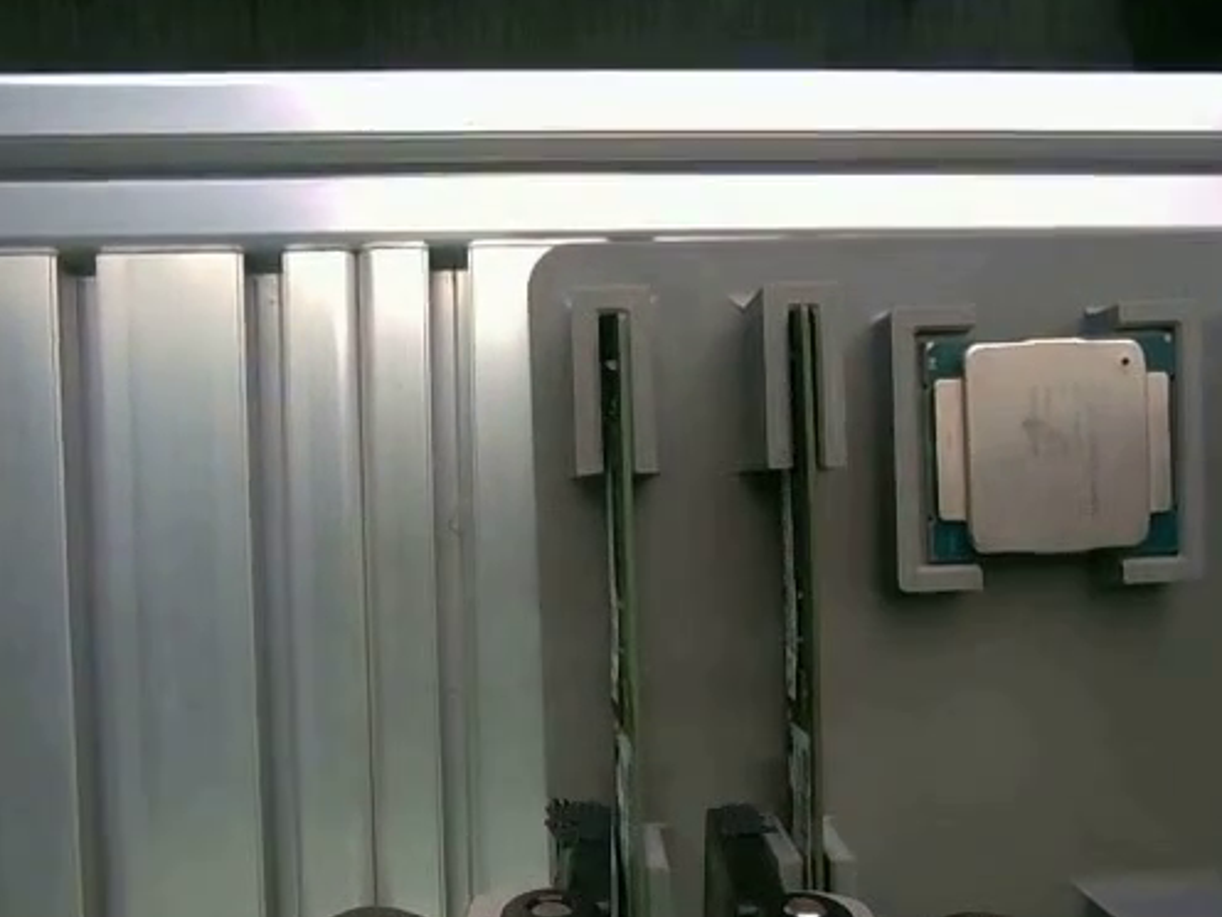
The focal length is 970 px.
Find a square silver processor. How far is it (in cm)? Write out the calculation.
Location: (1055, 407)
Edge pixels: (1055, 340), (1061, 552)
Size in pixels = sqrt((1061 - 1055)^2 + (552 - 340)^2) = 212 px
Real size ≈ 4.3 cm
Distance = focal length * real size / size in pixels = 970 * 4.3 / 212 = 19.7 cm
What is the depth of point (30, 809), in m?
0.214
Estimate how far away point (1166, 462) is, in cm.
19.8
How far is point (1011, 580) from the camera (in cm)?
20.9
